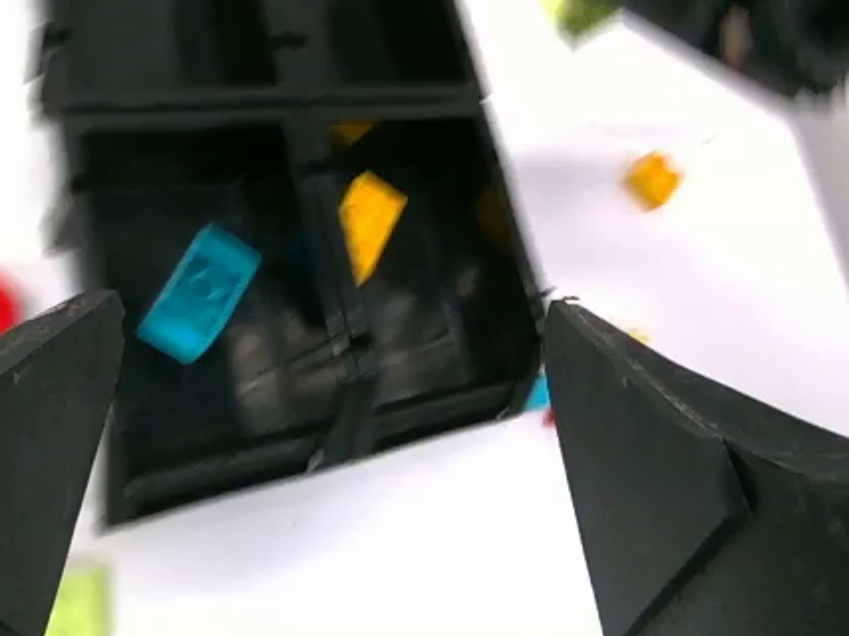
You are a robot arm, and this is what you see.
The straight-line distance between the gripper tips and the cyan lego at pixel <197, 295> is 24.1 centimeters.
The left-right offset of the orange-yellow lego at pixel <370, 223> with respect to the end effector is 1.1 centimeters to the right.
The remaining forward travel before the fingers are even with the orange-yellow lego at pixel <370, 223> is 21.1 centimeters.
